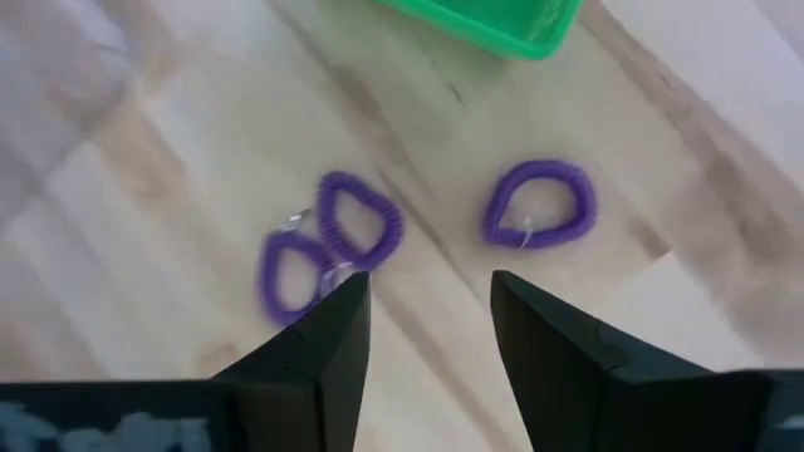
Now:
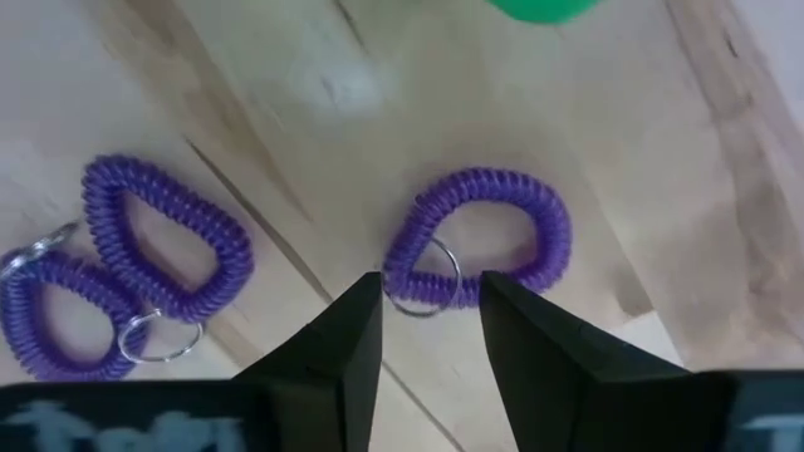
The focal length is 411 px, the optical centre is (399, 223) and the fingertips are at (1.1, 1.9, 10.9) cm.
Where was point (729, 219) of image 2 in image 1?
[702, 184]
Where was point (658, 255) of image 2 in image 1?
[663, 211]
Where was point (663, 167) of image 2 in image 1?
[648, 152]
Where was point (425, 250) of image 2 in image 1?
[504, 214]
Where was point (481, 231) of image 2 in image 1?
[539, 199]
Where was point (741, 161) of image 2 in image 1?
[697, 145]
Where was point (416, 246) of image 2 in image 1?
[499, 211]
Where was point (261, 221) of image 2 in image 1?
[408, 206]
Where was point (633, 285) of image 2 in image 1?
[649, 233]
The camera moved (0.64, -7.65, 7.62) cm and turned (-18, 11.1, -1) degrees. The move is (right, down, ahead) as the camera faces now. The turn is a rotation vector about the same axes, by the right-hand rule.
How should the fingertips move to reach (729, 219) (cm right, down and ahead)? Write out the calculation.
In image 1: (702, 184)
Lens distortion: small
Without the rotation = (702, 184) rotated by (18, -11.1, 1) degrees = (612, 62)
Shift in y = 62 - 219 = -157 px
Pixels from centre = 62 - 223 = -161 px
Depth = (focal length · move down - pixels from centre · move ahead) / shift = (411 · (-7.65) - (-161) · 7.62) / (-157) = (-3144.15 - (-1226.82)) / (-157) = -1917.33 / (-157) = 12.2 cm
Right of the camera = (x - centre x) · depth / focal length = (729 - 399) · 12.2 / 411 = 9.8 cm
Down from the camera = (y - centre y) · depth / focal length = (219 - 223) · 12.2 / 411 = -0.1 cm
From the fingertips = (right, down, depth) - fingertips = (9.8, -0.1, 12.2) - (1.1, 1.9, 10.9) = (8.7, -2.0, 1.3) cm
Between the fingers? no
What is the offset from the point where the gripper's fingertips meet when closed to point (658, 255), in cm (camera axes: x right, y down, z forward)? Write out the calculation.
In image 1: (663, 211)
Lens distortion: small
Without the rotation = (663, 211) rotated by (18, -11.1, 1) degrees = (574, 88)
Shift in y = 88 - 255 = -167 px
Pixels from centre = 88 - 223 = -135 px
Depth = (focal length · move down - pixels from centre · move ahead) / shift = (411 · (-7.65) - (-135) · 7.62) / (-167) = (-3144.15 - (-1028.7)) / (-167) = -2115.45 / (-167) = 12.7 cm
Right of the camera = (x - centre x) · depth / focal length = (658 - 399) · 12.7 / 411 = 8.0 cm
Down from the camera = (y - centre y) · depth / focal length = (255 - 223) · 12.7 / 411 = 1.0 cm
From the fingertips = (right, down, depth) - fingertips = (8.0, 1.0, 12.7) - (1.1, 1.9, 10.9) = (6.9, -0.9, 1.8) cm
Between the fingers? no
